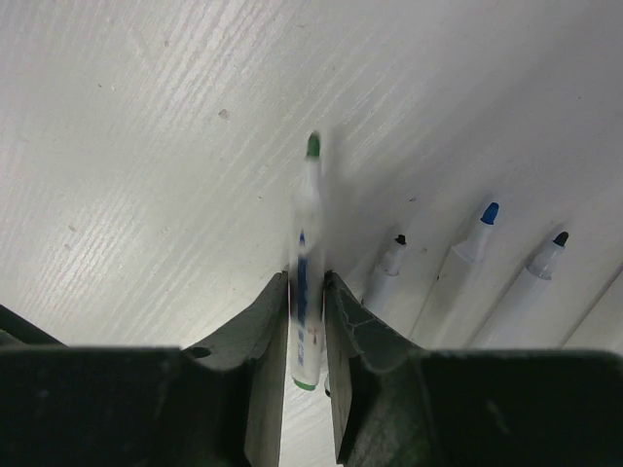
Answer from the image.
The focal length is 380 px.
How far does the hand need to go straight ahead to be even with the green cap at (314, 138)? approx. 2.2 centimeters
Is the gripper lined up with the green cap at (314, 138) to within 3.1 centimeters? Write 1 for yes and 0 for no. 0
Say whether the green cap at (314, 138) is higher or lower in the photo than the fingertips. higher
